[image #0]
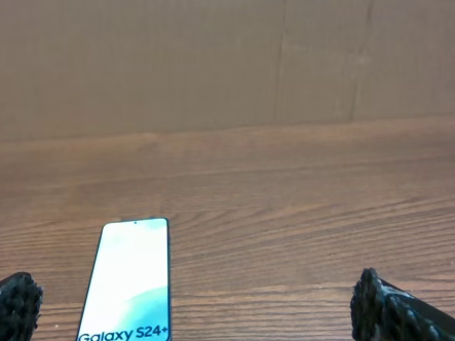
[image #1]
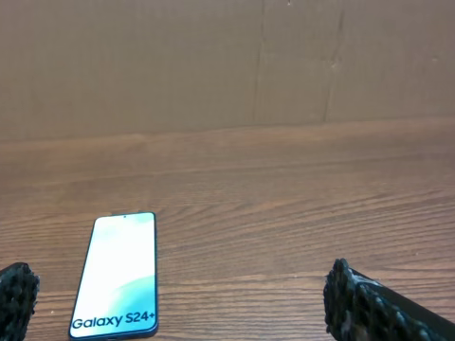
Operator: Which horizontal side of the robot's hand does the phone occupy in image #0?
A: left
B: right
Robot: A: left
